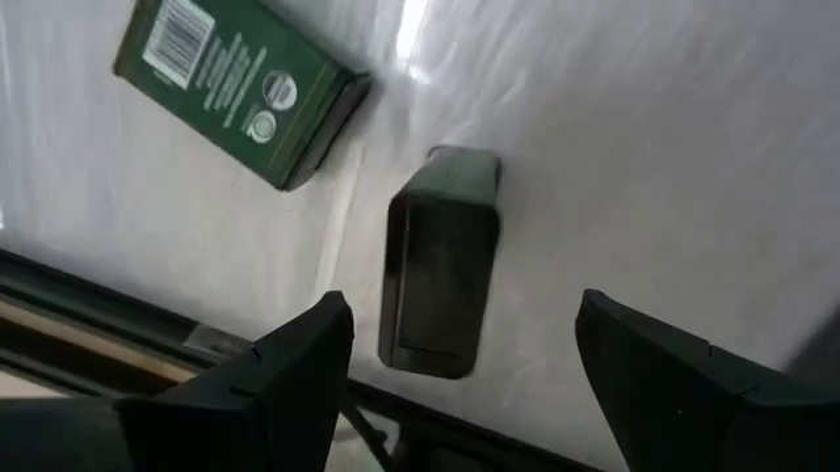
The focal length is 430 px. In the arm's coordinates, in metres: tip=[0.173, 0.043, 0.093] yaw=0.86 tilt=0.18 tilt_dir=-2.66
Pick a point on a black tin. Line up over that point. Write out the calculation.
Black tin: at (440, 264)
Going straight down, the gripper lands at: (466, 293)
Gap right in the picture ≈ -0.008 m
Gap up in the picture ≈ 0.009 m
Picture right, in the arm's axes = (cos(yaw), sin(yaw)) = (cos(0.86), sin(0.86)) = (0.652, 0.758)
Picture up, in the arm's axes = (-sin(yaw), cos(yaw)) = (-0.758, 0.652)
Move = gap right × picture right + gap up × picture up = -0.008 × (0.652, 0.758) + 0.009 × (-0.758, 0.652) = (-0.012, 0.000) m
Goal = tip + move = (0.173, 0.043) + (-0.012, 0.000) = (0.161, 0.043) m
Length of the move = √((-0.012)² + 0.000²) = 0.012 m
Already lined up (within 0.02 m)? 0.012 < 0.02, so yes
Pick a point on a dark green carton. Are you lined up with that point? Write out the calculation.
Dark green carton: at (238, 84)
Going straight down, the gripper lands at: (466, 293)
Gap right in the picture ≈ -0.095 m
Gap up in the picture ≈ 0.063 m
Picture right, in the arm's axes = (cos(yaw), sin(yaw)) = (cos(0.86), sin(0.86)) = (0.652, 0.758)
Picture up, in the arm's axes = (-sin(yaw), cos(yaw)) = (-0.758, 0.652)
Move = gap right × picture right + gap up × picture up = -0.095 × (0.652, 0.758) + 0.063 × (-0.758, 0.652) = (-0.110, -0.031) m
Goal = tip + move = (0.173, 0.043) + (-0.110, -0.031) = (0.063, 0.012) m
Length of the move = √((-0.110)² + (-0.031)²) = 0.114 m
Lined up (within 0.02 m)? 0.114 ≥ 0.02, so no
